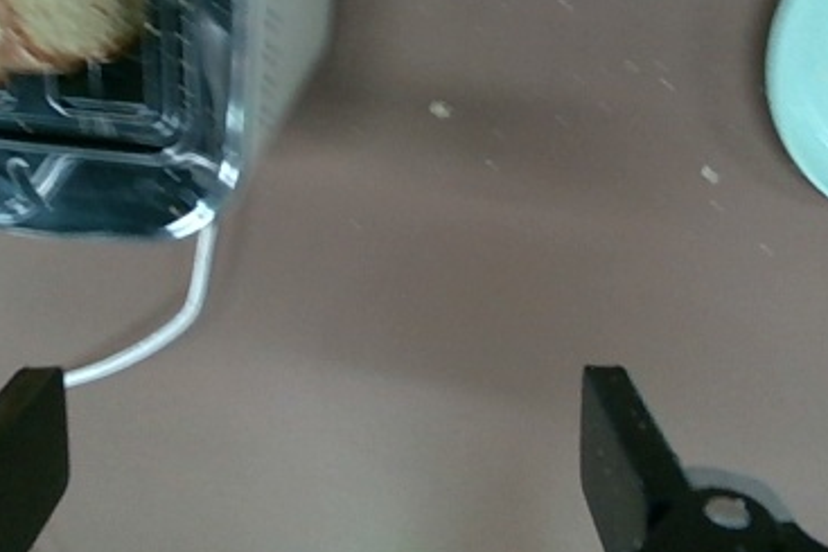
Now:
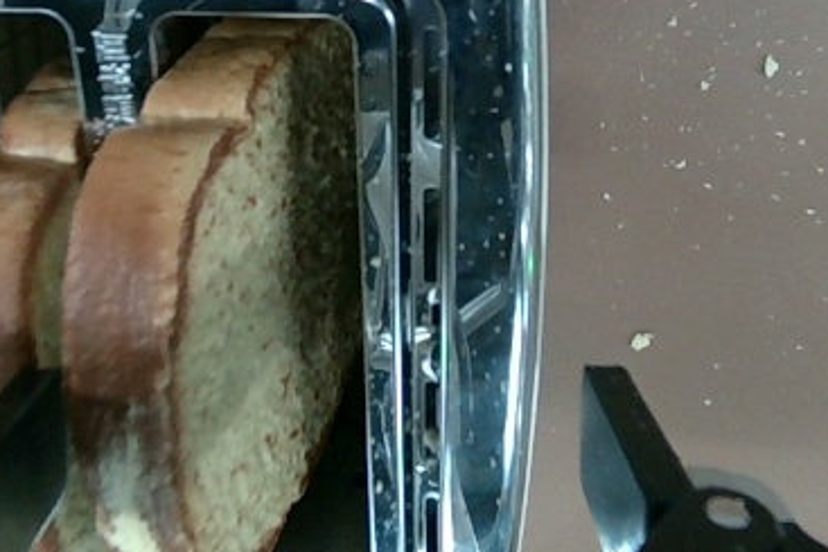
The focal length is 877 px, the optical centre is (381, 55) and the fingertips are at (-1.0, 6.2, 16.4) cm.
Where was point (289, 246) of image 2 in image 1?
out of view
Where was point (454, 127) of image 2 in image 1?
out of view
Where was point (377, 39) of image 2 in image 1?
out of view
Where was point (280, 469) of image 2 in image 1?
[80, 17]
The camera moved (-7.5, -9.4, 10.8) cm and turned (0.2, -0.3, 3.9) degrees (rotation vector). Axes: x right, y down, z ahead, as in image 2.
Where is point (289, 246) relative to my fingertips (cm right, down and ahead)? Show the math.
In image 1: out of view, so can't triangulate
Depth by eye ≈ 16.6 cm
Right of the camera = (x - centre x) · depth / focal length = (289 - 381) · 16.6 / 877 = -1.7 cm
Down from the camera = (y - centre y) · depth / focal length = (246 - 55) · 16.6 / 877 = 3.6 cm
Offset = (right, down, depth) - fingertips = (-1.7, 3.6, 16.6) - (-1.0, 6.2, 16.4) = (-0.7, -2.6, 0.2) cm
Between the fingers? no
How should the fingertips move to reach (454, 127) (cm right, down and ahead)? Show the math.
In image 1: out of view, so can't triangulate
Depth by eye ≈ 15.3 cm
Right of the camera = (x - centre x) · depth / focal length = (454 - 381) · 15.3 / 877 = 1.3 cm
Down from the camera = (y - centre y) · depth / focal length = (127 - 55) · 15.3 / 877 = 1.3 cm
Offset = (right, down, depth) - fingertips = (1.3, 1.3, 15.3) - (-1.0, 6.2, 16.4) = (2.3, -4.9, -1.1) cm
Between the fingers? no
